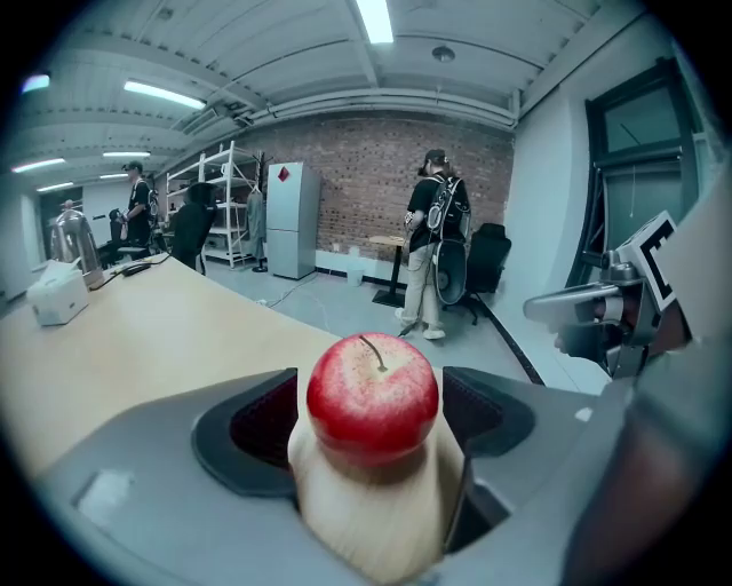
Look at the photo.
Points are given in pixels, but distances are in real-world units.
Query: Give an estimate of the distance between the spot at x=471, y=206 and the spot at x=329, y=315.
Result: About 224cm, straight-line.
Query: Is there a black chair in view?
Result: Yes.
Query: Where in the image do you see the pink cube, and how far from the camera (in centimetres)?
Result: This image doesn't seem to have a pink cube in it.
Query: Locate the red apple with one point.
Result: x=373, y=396
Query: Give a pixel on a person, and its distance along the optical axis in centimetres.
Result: x=432, y=239, 120cm
